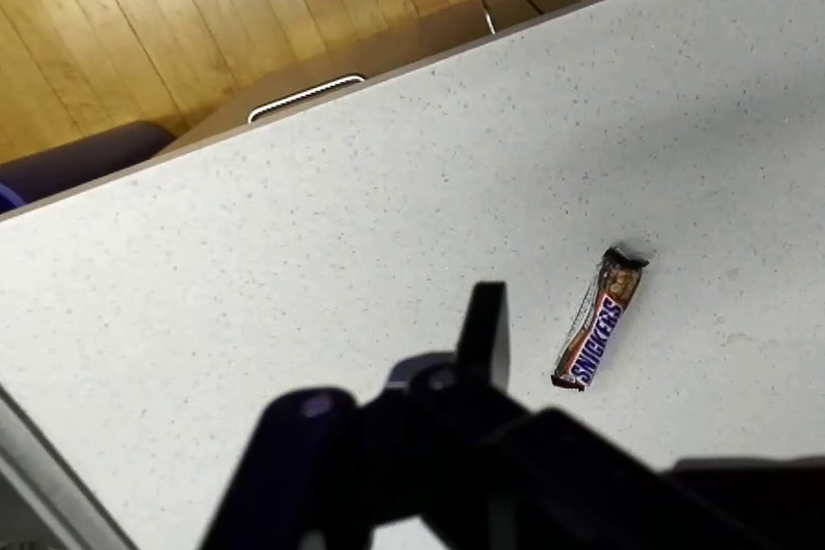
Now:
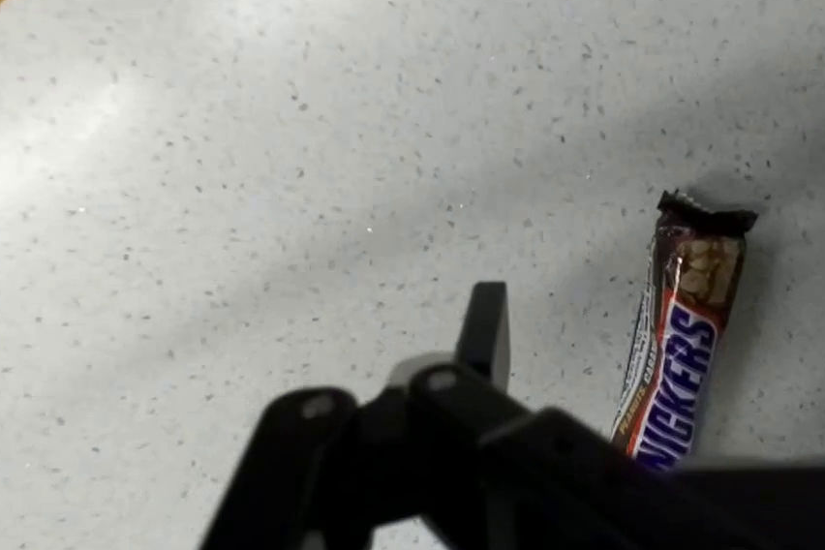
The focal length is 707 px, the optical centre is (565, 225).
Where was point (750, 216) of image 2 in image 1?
[646, 262]
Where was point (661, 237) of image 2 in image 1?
[605, 265]
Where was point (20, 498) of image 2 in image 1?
[250, 349]
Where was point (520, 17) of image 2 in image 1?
[558, 156]
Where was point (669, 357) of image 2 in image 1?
[599, 319]
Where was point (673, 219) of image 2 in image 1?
[612, 259]
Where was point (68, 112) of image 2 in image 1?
[327, 166]
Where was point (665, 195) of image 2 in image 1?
[610, 247]
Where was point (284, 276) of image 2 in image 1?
[418, 257]
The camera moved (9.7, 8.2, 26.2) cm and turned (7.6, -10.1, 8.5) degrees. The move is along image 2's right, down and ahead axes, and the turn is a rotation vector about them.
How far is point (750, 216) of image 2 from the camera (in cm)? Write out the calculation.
Match in image 1: (646, 262)
Lens distortion: small
Without the rotation = (646, 262) rotated by (-7.6, 10.1, -8.5) degrees = (790, 338)
Disparity in y = 338 - 216 = 122 px
Pixels from centre = 338 - 225 = 113 px
Depth = (focal length × move down - pixels from centre × move ahead) / disparity = (707 × 8.2 - 113 × 26.2) / 122 = (5797.4 - 2960.6) / 122 = 2836.8 / 122 = 23.3 cm
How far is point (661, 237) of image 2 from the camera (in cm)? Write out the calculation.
Match in image 1: (605, 265)
Lens distortion: small
Without the rotation = (605, 265) rotated by (-7.6, 10.1, -8.5) degrees = (747, 346)
Disparity in y = 346 - 237 = 109 px
Pixels from centre = 346 - 225 = 121 px
Depth = (focal length × move down - pixels from centre × move ahead) / disparity = (707 × 8.2 - 121 × 26.2) / 109 = (5797.4 - 3170.2) / 109 = 2627.2 / 109 = 24.1 cm
